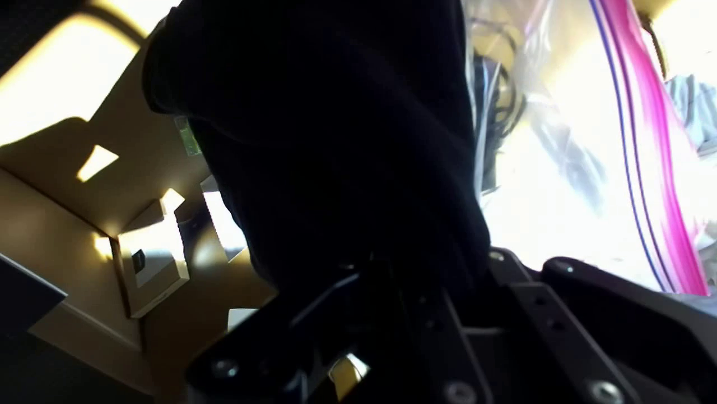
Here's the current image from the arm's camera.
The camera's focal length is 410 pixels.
1. Find the real distance, not the image one, between pixel <578, 344> and pixel <82, 31>.
41.3 inches
2. Which is the more distant of pixel <182, 329> and pixel <436, 348>?
pixel <182, 329>
3. Pixel <127, 294> vs pixel <82, 31>: is the first one nearer the camera? (yes/no)
no
4. How far back from the lens is pixel <578, 344>?
3.3 inches
5. What's the camera's distance to pixel <8, 123>?
34.8 inches
6. What's the z-distance of pixel <189, 214> from the camera?
40.0 inches
7. Please estimate how far pixel <189, 214> lies from pixel <182, 329>.
11.0 inches
